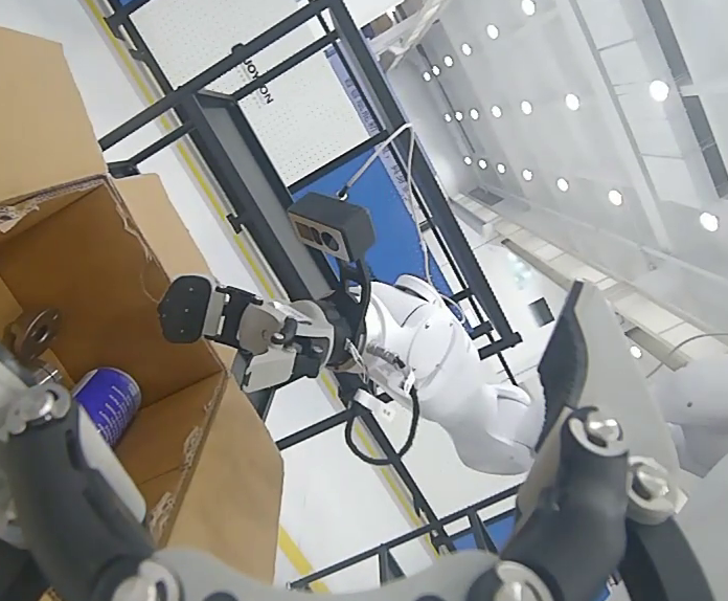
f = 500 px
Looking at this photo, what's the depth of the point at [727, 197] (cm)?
Around 525.0 cm.
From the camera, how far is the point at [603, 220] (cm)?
Maybe 684.5 cm.
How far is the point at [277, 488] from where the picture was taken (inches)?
About 19.7 in from the camera.
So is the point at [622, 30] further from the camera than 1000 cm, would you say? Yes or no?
No
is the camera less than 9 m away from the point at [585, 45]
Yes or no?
Yes
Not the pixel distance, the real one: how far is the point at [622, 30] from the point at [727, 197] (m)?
Around 2.028 m, point to point.
